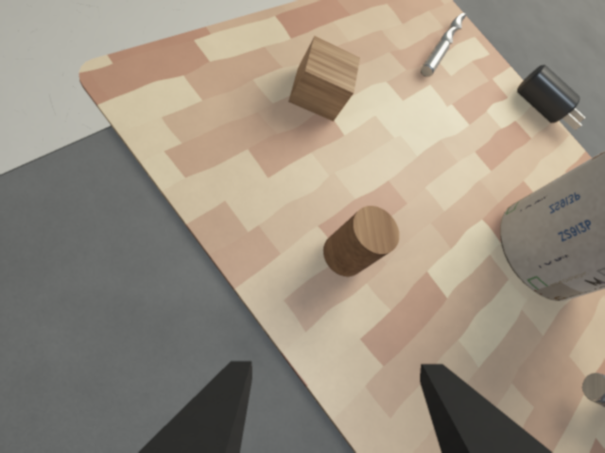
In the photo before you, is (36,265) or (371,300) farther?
(371,300)

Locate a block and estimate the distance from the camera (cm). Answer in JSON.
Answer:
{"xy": [324, 79], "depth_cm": 26.4}

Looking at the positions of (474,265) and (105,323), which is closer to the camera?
(105,323)

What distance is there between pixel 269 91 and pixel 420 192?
117mm

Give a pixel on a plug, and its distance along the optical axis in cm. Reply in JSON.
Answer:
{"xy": [551, 96], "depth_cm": 36.8}

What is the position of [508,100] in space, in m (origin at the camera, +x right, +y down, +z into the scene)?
(0.173, -0.106, 0.378)

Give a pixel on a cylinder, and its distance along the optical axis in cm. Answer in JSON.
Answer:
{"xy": [361, 241], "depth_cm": 21.7}

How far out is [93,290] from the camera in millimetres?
199

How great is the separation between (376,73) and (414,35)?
0.07 m

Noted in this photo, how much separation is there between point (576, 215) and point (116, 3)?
1.11m

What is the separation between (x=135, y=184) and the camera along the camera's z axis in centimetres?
22.6

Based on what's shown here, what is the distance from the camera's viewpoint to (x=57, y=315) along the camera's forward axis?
0.621 feet

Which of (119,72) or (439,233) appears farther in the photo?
(439,233)

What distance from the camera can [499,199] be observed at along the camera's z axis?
323 millimetres

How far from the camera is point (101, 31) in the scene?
3.280 feet

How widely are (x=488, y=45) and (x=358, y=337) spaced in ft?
1.01

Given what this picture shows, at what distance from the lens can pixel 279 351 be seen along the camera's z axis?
0.718ft

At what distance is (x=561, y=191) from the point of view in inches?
10.45

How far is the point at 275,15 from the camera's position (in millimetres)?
313

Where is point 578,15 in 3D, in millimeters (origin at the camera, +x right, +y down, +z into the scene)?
(309, -237, 505)
